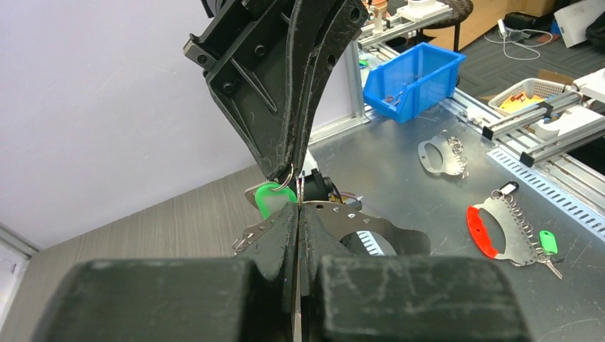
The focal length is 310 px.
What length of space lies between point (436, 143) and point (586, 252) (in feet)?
1.185

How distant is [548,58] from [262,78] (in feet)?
9.815

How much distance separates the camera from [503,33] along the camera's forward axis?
2.724 m

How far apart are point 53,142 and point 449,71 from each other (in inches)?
39.84

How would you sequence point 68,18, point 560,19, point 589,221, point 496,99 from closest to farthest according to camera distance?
point 589,221, point 68,18, point 496,99, point 560,19

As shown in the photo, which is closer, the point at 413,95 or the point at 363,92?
the point at 413,95

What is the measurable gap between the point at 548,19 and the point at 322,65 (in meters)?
3.487

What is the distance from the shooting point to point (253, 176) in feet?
2.832

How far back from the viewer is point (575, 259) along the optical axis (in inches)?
20.03

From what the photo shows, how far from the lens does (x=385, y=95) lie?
0.950m

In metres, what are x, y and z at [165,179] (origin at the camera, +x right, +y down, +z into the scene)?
(-0.383, 0.017, 0.862)

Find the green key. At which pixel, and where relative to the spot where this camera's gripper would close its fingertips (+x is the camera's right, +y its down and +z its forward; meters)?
(273, 199), offset (-0.013, -0.004, 0.013)

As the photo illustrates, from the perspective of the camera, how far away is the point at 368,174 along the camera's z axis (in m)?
0.759

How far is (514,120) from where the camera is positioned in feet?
2.423

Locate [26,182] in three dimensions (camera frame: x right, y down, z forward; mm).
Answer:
(-676, 22, 748)

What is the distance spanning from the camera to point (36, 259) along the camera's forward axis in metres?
0.828

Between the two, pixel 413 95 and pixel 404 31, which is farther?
pixel 404 31

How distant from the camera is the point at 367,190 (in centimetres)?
72.3
